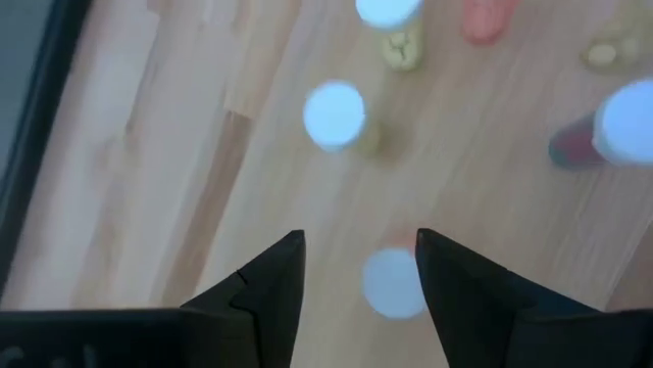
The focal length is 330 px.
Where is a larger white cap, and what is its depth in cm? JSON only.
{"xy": [622, 142], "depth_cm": 10.9}
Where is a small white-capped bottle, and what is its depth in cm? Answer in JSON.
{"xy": [395, 31], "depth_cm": 13.7}
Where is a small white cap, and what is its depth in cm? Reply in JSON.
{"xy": [334, 107], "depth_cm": 13.7}
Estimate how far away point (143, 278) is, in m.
0.307
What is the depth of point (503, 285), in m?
0.066
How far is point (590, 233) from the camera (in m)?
0.166
